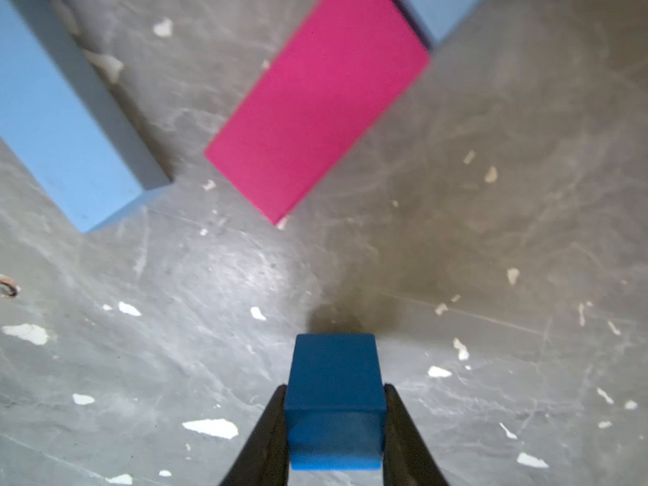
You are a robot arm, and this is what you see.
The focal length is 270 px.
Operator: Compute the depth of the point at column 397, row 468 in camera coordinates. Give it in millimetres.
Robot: It's 68mm away.
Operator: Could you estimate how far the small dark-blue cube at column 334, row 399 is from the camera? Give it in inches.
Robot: It's about 3.2in away.
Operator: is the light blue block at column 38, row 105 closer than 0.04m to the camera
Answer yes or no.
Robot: no
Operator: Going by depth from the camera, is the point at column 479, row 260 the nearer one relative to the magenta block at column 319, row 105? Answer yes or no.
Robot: no
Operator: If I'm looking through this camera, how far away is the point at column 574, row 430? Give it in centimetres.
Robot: Approximately 12.4cm.
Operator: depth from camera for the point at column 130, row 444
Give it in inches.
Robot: The point at column 130, row 444 sits about 5.5in away.
